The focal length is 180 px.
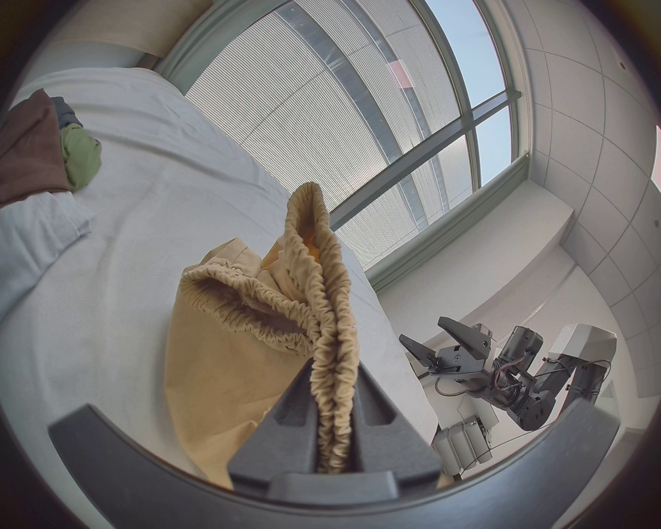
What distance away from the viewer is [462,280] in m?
1.553

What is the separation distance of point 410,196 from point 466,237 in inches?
36.16

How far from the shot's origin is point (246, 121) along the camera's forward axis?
0.809m

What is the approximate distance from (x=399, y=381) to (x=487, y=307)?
1.605 m

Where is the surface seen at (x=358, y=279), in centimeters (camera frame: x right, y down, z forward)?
(18.2, 8.8, 109.9)

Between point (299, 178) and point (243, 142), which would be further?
point (299, 178)

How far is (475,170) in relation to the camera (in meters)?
1.386

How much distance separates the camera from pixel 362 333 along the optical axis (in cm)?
61.4

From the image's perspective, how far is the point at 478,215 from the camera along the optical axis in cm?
163.0

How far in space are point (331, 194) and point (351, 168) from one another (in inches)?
9.90

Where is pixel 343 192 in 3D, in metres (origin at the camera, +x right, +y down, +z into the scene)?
(0.111, -0.576, 1.342)

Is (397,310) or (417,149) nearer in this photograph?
(417,149)

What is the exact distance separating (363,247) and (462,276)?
1090mm

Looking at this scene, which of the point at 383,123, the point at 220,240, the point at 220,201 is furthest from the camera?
the point at 383,123

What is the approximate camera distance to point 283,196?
2.943 feet

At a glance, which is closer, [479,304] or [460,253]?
[479,304]

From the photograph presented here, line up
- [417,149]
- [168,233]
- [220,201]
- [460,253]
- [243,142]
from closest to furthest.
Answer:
[168,233] < [220,201] < [243,142] < [417,149] < [460,253]

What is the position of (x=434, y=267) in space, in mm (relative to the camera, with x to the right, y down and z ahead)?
(1139, 26, 1764)

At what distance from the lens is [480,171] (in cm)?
138.4

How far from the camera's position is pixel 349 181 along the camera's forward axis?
50.77 inches

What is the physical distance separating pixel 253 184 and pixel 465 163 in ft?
6.158

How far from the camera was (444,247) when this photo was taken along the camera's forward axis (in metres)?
1.760

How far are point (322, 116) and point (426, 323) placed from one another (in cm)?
193.5
